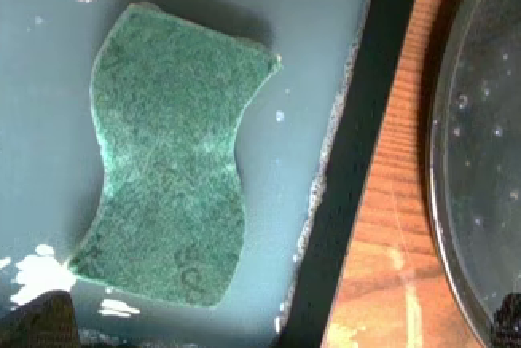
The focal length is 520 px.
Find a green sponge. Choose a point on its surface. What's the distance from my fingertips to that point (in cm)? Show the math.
Where the fingertips would meet: pixel (282, 321), depth ≈ 9.5 cm
Green sponge: pixel (180, 74), depth ≈ 20.8 cm
Ahead = object depth − fingertip depth = 20.8 − 9.5 = 11.3 cm
Right of the fingertips ≈ -4.2 cm
Down from the fingertips ≈ -5.9 cm
Straight-line distance = √(ahead² + right² + down²) = √(11.3² + (-4.2)² + (-5.9)²) = 13.4 cm
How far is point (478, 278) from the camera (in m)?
0.285
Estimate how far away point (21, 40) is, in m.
0.214
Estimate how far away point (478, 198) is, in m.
0.278
